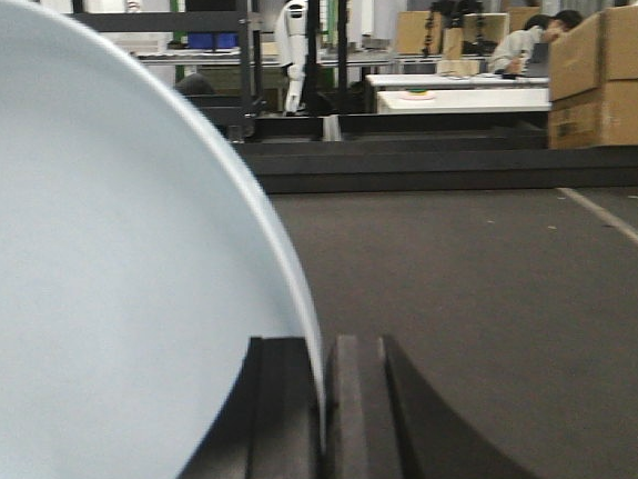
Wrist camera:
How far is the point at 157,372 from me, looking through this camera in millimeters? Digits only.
141
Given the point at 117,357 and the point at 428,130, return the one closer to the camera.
point at 117,357
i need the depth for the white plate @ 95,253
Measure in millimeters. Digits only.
140
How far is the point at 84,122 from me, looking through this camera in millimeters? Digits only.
134
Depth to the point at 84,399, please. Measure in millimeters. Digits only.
146
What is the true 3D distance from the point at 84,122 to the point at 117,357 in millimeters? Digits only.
60
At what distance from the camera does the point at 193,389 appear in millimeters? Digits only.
140
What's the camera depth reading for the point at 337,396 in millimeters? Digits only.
92
